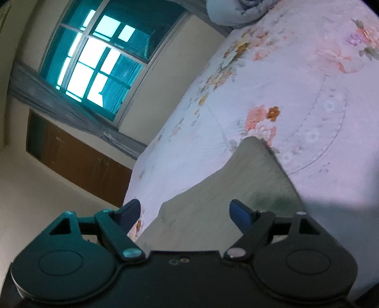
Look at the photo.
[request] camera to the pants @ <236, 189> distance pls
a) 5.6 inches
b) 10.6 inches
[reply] b
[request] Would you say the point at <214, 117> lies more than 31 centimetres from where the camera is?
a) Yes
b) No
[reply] a
